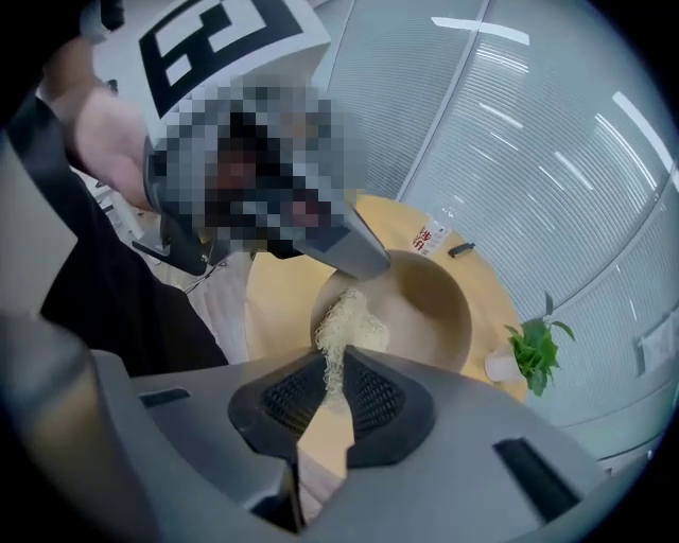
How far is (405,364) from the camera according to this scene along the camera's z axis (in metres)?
0.059

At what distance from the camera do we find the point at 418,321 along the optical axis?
0.137 meters

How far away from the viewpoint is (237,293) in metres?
0.983

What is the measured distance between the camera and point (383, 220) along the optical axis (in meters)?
0.585

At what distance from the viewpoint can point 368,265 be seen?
0.118 m

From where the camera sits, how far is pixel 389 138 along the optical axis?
838 mm

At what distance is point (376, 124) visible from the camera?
0.856 metres

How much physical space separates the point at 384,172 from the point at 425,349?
44.93 inches

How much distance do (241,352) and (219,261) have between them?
95.1 cm

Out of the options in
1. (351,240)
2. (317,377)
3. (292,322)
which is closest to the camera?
(317,377)

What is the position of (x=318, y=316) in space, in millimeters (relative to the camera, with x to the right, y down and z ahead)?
(-17, 38, 123)

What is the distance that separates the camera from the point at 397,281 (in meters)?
0.140

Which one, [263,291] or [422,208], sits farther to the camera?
[422,208]

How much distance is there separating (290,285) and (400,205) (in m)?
0.672

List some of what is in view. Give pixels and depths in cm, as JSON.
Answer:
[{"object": "bowl", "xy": [424, 307], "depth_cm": 13.5}]

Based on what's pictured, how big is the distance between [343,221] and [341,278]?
5.8 centimetres

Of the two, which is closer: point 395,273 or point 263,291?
point 395,273

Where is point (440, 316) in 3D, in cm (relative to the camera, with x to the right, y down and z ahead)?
(8.9, 4.2, 12.5)
